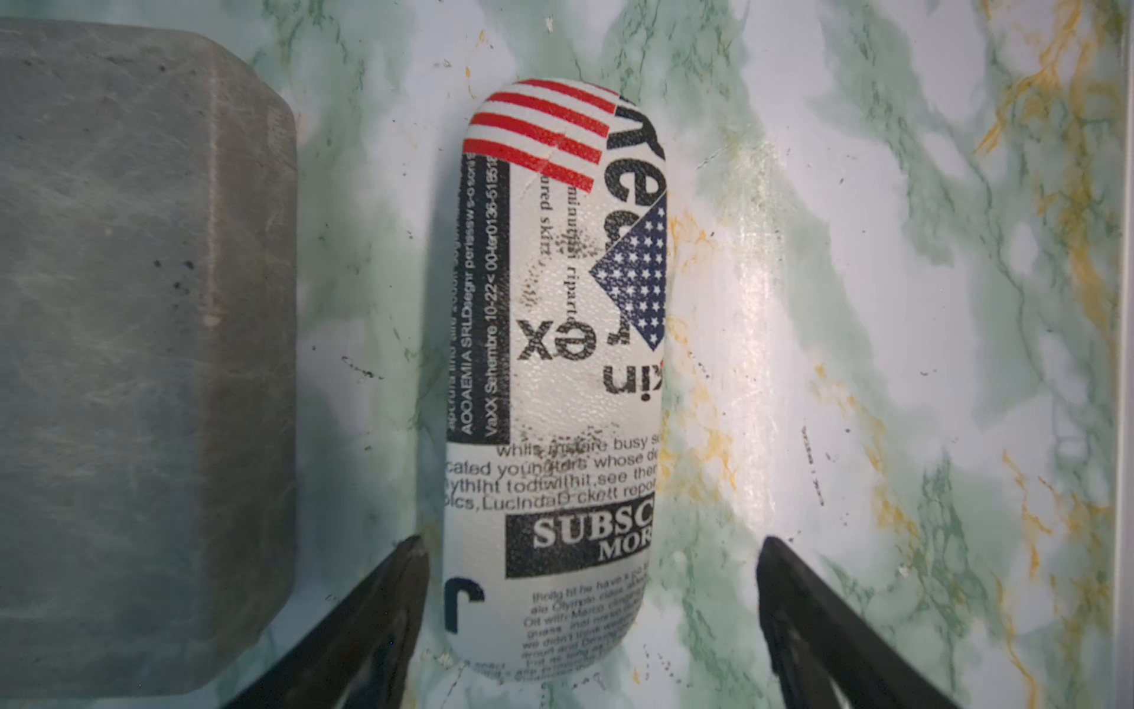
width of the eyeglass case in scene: 2 inches.
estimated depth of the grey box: 4 inches.
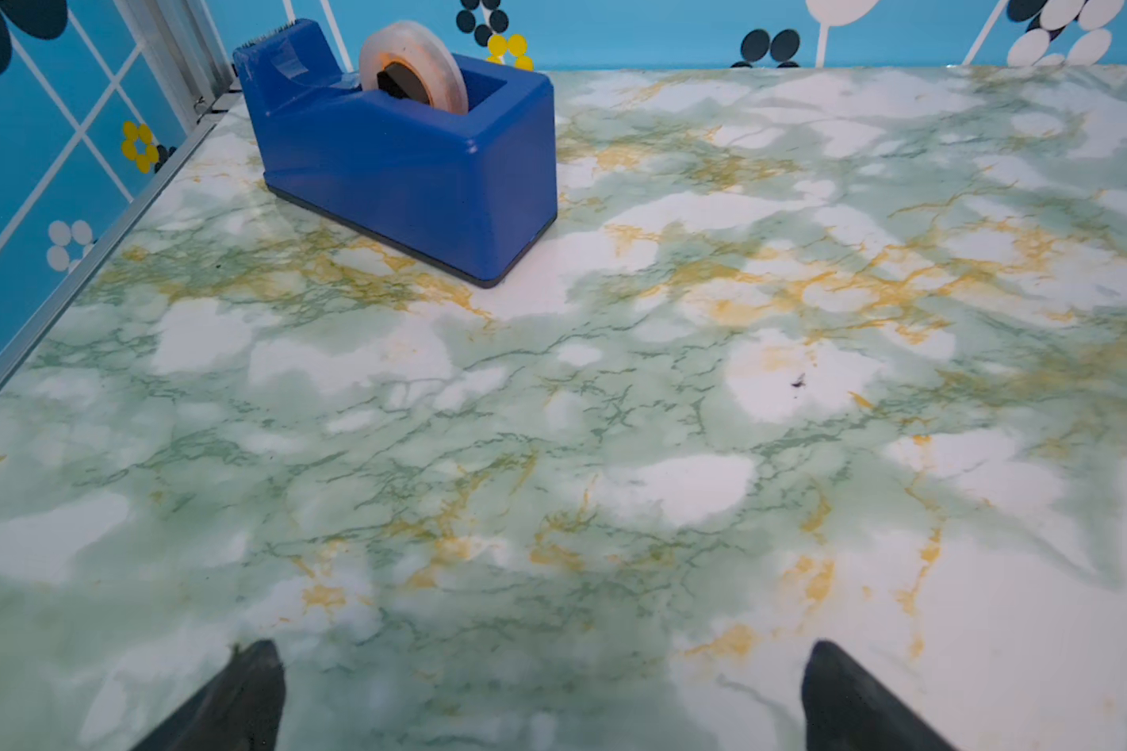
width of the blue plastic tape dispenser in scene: 4 inches.
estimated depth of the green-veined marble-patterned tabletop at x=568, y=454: 8 inches.
